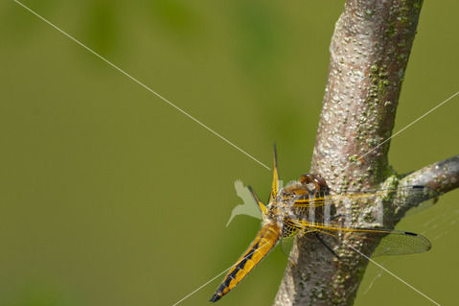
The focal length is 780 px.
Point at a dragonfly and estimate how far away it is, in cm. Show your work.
Position in the image: (319, 221)
Opposite edges: (229, 269), (436, 200)
Apparent span = √((436 - 229)² + (269 - 200)²) = 218 px
True span ≈ 5.2 cm
Depth = focal length · true span / apparent span = 780 · 5.2 / 218 = 18.6 cm
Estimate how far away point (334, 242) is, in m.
0.174
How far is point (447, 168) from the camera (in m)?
0.177
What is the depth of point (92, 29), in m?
0.192
